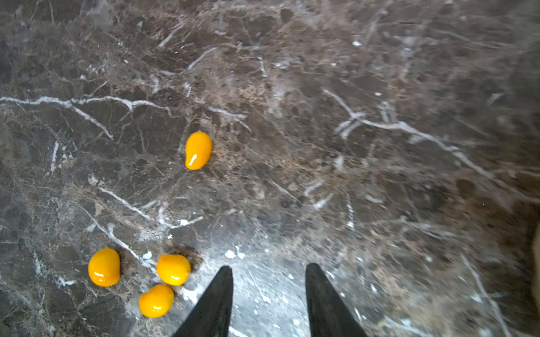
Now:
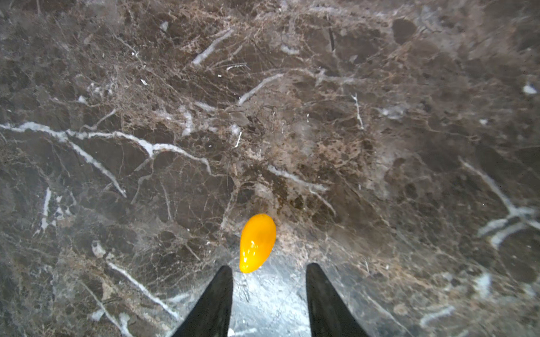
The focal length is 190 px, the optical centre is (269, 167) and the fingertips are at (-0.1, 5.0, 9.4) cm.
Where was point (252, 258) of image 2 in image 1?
[195, 160]
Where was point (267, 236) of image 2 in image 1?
[204, 145]
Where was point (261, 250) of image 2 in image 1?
[201, 155]
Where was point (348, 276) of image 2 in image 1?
[260, 170]
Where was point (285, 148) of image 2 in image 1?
[218, 94]
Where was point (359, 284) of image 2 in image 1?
[267, 174]
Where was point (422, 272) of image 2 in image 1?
[304, 160]
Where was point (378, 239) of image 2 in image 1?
[277, 143]
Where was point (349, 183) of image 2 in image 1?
[258, 111]
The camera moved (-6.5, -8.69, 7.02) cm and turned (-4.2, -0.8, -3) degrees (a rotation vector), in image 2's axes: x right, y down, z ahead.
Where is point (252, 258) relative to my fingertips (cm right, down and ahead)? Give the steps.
Same point in image 1: (195, 160)
Lens distortion: small
Corrected for the turn = (195, 160) rotated by (4.2, 0.8, 3) degrees = (198, 142)
Parallax in y = 142 - 258 = -116 px
Pixels from centre = 142 - 167 = -25 px
Depth = (focal length · move down - pixels from centre · move ahead) / parallax = (190 · (-8.69) - (-25) · 7.02) / (-116) = (-1651.1 - (-175.5)) / (-116) = -1475.6 / (-116) = 12.7 cm
Right of the camera ≈ -1.1 cm
Down from the camera ≈ 5.7 cm
Offset = (right, down, depth) - fingertips = (-1.1, 5.7, 12.7) - (-0.1, 5.0, 9.4) = (-1.0, 0.7, 3.3) cm
Would closing now pinch that exact spot? no
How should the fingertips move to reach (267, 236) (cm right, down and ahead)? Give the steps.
Same point in image 1: (204, 145)
Lens distortion: small
Corrected for the turn = (204, 145) rotated by (4.2, 0.8, 3) degrees = (208, 128)
Parallax in y = 128 - 236 = -108 px
Pixels from centre = 128 - 167 = -39 px
Depth = (focal length · move down - pixels from centre · move ahead) / parallax = (190 · (-8.69) - (-39) · 7.02) / (-108) = (-1651.1 - (-273.78)) / (-108) = -1377.32 / (-108) = 12.8 cm
Right of the camera ≈ -0.2 cm
Down from the camera ≈ 4.4 cm
Offset = (right, down, depth) - fingertips = (-0.2, 4.4, 12.8) - (-0.1, 5.0, 9.4) = (-0.1, -0.6, 3.4) cm
Would closing now pinch that exact spot? no
